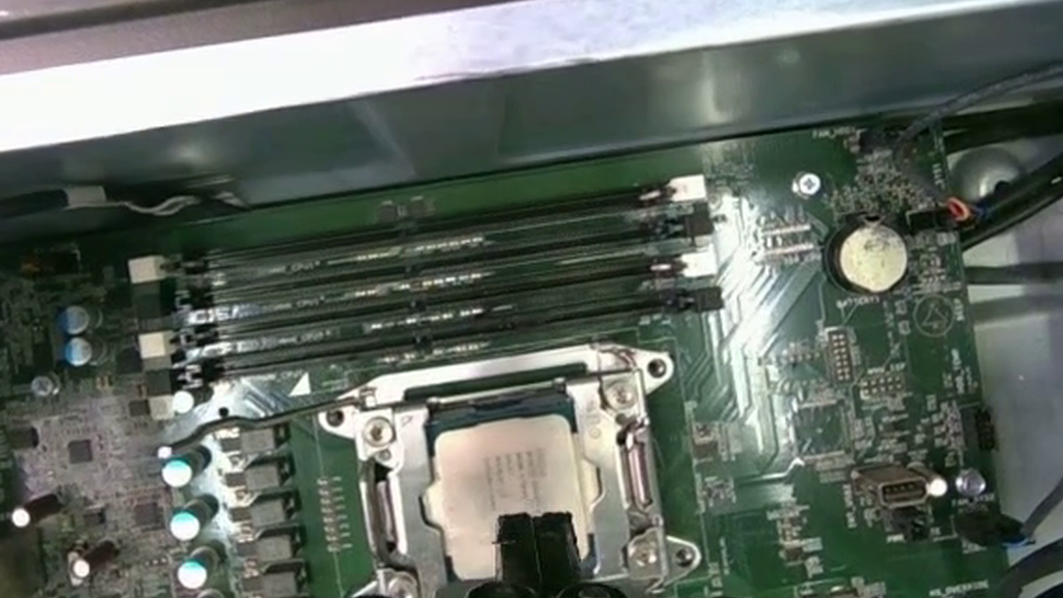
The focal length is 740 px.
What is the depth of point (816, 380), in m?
0.219
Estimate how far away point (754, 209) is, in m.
0.219
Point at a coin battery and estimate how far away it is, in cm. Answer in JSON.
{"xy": [862, 252], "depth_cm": 21.3}
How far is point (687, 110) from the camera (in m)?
0.170
